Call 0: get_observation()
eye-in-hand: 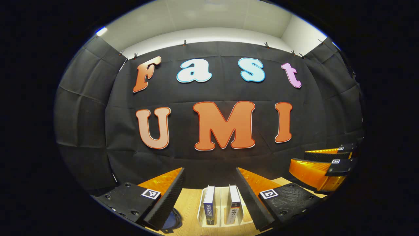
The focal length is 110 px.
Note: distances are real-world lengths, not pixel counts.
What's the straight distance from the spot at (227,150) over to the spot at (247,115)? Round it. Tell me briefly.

Close to 26 cm.

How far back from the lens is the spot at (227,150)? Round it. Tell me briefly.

That's 58 cm.

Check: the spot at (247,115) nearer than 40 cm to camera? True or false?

false

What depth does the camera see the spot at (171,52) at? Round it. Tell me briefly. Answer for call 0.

Estimated at 67 cm.

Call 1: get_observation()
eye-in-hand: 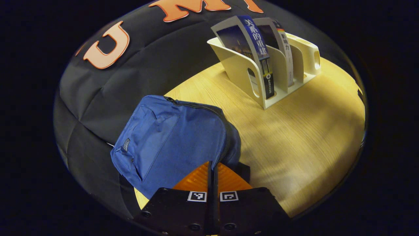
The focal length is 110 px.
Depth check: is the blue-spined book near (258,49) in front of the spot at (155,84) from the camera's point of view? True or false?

true

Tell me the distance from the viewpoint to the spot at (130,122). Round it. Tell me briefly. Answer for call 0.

Its depth is about 66 cm.

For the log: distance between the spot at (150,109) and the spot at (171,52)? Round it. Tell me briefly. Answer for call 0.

That's roughly 57 cm.

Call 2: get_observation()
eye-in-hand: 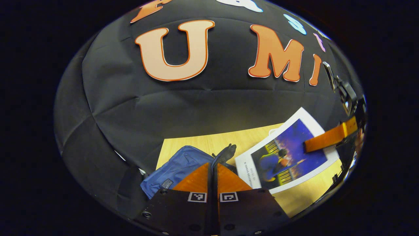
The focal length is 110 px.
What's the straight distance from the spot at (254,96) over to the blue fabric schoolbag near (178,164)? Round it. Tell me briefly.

49 cm

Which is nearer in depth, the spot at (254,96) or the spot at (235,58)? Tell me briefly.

I'd say the spot at (235,58).

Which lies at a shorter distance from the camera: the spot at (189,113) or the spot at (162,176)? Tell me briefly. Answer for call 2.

The spot at (162,176) is in front.

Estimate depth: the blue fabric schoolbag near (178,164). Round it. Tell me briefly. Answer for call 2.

Maybe 36 cm.

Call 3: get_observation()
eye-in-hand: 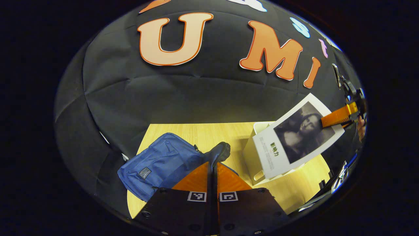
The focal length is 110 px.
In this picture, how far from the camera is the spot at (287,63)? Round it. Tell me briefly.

About 34 cm from the camera.

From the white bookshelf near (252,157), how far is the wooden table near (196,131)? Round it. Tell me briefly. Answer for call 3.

Just about 34 cm.

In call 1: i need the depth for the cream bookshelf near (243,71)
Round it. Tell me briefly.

The cream bookshelf near (243,71) sits about 19 cm away.

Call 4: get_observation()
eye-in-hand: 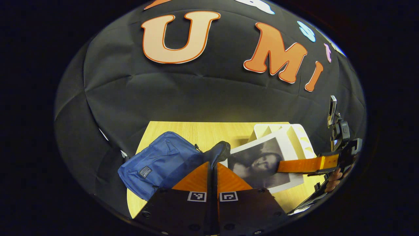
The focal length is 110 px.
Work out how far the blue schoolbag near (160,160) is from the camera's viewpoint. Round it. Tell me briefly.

Approximately 31 cm.

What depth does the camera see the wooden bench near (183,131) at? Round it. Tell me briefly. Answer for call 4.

The camera is 57 cm from the wooden bench near (183,131).

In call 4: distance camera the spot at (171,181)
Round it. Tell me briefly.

Looks like 26 cm.

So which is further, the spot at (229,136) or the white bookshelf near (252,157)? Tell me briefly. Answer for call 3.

the spot at (229,136)

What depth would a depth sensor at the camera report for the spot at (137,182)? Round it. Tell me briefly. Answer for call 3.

Looks like 21 cm.

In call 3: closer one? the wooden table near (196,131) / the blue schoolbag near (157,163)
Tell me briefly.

Closer: the blue schoolbag

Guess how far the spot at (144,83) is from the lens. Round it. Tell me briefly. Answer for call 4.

Roughly 40 cm from the viewpoint.

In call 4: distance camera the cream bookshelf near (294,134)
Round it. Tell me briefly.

36 cm, roughly.

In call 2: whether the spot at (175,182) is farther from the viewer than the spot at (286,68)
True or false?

false

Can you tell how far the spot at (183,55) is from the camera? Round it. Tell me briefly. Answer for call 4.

Around 33 cm.

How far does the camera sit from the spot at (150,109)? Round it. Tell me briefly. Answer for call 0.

Looks like 64 cm.

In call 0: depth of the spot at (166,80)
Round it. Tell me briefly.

Roughly 64 cm.

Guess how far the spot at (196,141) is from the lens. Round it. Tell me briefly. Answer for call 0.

About 60 cm.

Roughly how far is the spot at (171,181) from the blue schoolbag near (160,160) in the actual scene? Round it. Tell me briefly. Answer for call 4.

roughly 9 cm

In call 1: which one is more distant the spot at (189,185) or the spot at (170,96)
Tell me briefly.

The spot at (170,96) is the farther one.

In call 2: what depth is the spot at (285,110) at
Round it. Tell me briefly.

The spot at (285,110) sits about 57 cm away.

